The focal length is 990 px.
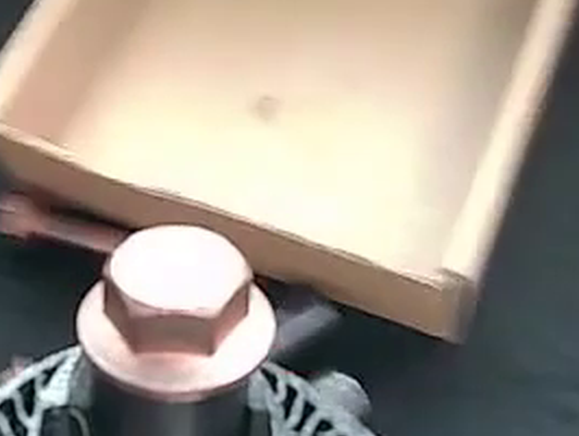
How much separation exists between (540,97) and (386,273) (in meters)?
0.090

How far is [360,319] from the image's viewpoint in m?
0.321

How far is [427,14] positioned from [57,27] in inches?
5.52

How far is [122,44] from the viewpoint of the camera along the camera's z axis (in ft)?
1.254

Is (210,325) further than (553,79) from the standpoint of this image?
No

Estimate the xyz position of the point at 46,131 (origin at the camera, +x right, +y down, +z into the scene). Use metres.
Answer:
(-0.086, -0.031, 0.345)

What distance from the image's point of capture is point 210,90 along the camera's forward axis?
14.67 inches

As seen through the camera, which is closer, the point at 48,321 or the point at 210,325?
the point at 210,325

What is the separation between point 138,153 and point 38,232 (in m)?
0.049

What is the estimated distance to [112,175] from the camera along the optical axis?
0.990 feet

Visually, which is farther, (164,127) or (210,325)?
(164,127)

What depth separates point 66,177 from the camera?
0.315m

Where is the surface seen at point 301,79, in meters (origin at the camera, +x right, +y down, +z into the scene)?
(0.004, -0.052, 0.371)

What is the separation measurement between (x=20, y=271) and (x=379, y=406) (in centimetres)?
13.4

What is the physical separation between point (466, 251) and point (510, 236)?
5.0 centimetres

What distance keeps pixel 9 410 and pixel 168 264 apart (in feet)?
0.085

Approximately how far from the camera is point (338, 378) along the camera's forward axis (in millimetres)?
301

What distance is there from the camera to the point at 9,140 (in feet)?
1.023

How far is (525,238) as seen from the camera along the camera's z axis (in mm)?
331

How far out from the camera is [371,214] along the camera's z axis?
13.21 inches

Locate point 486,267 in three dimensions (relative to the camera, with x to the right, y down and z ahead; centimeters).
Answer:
(6.3, 1.6, 32.7)
